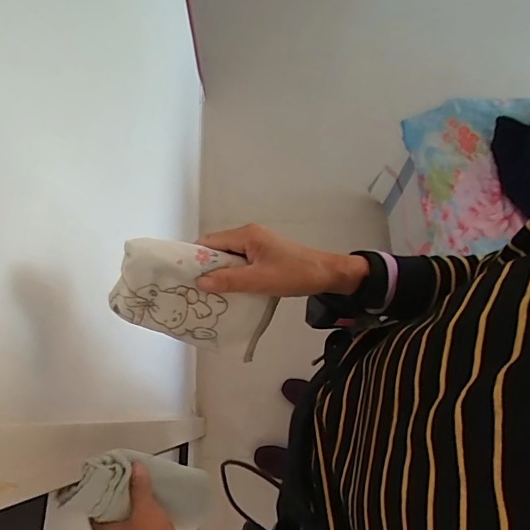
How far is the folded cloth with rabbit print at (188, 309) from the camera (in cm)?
38.1
